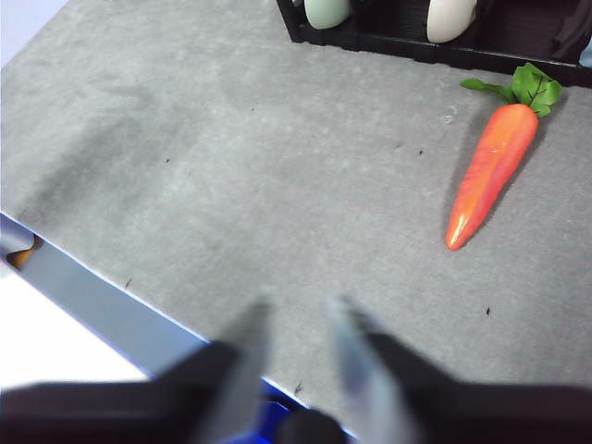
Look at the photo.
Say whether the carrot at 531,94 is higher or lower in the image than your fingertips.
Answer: In the image, the carrot at 531,94 appears higher than the fingertips.
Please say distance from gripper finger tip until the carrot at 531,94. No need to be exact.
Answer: Distance is 34 centimetres.
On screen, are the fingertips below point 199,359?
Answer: No.
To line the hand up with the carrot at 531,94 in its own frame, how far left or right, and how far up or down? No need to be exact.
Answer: It's 20 centimetres right and 4 centimetres up in the gripper's frame.
